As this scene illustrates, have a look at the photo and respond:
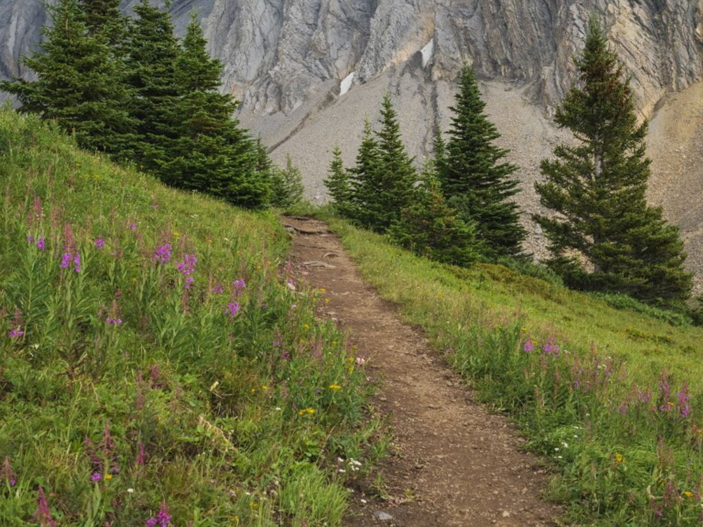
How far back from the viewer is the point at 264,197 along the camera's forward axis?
1972 cm

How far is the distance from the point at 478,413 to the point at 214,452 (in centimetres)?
344

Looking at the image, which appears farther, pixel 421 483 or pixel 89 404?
pixel 421 483

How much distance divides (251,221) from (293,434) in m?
12.0

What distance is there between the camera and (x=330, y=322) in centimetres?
673

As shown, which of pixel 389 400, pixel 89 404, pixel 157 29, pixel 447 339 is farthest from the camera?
pixel 157 29

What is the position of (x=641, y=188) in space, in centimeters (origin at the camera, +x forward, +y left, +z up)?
(2641, -1560, 406)

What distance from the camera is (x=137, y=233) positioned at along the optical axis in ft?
20.9

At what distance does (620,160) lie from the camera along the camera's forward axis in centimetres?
2632

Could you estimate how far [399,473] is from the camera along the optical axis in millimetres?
4418

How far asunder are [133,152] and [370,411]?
19.1 m

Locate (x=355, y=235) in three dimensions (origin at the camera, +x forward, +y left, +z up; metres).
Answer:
(22.80, -0.18, 1.28)

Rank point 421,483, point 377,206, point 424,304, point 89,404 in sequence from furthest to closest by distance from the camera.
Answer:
point 377,206, point 424,304, point 421,483, point 89,404

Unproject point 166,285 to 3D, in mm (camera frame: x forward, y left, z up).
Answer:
(5415, 2044, -239)

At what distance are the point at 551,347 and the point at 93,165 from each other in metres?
10.3

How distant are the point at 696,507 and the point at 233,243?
7.93 m

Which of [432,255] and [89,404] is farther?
[432,255]

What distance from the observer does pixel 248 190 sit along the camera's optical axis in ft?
62.2

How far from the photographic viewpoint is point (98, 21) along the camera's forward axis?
2668cm

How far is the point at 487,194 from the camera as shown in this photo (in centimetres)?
2923

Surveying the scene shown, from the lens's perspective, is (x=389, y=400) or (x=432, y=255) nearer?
(x=389, y=400)

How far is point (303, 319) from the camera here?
6571mm

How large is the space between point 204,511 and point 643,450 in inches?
160
